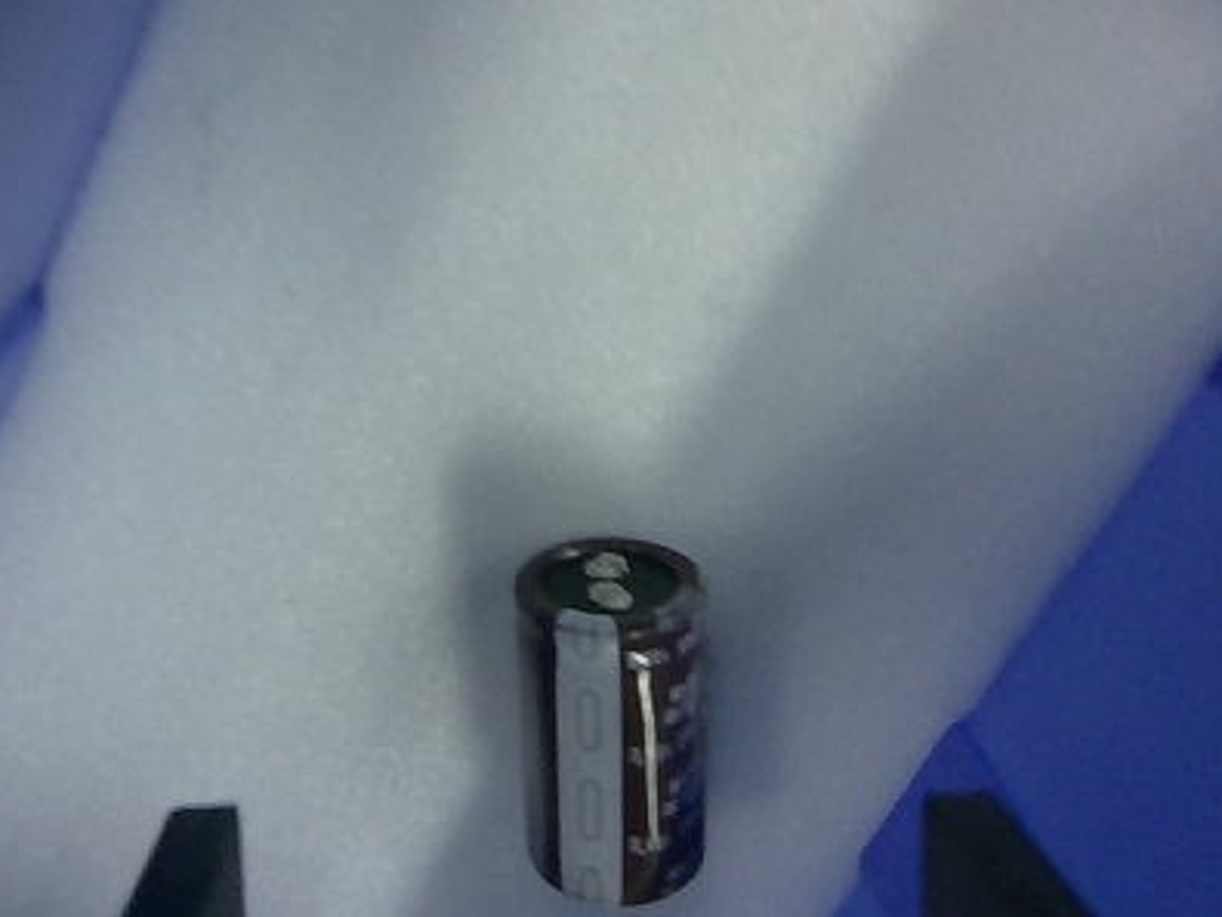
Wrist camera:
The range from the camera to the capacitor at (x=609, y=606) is 22.9 centimetres.
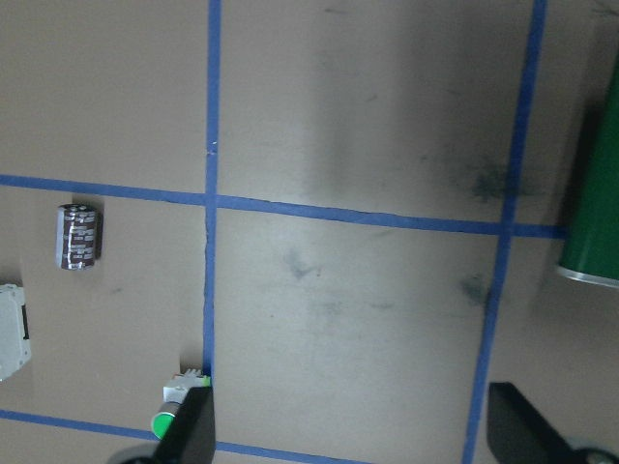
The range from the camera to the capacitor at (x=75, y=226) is 36.7 centimetres.
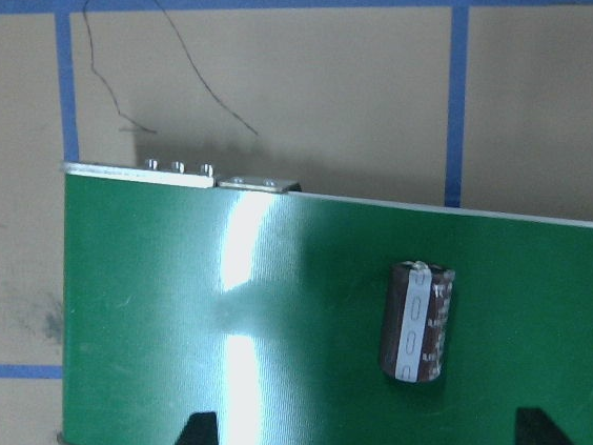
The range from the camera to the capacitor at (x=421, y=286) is 22.7 centimetres.
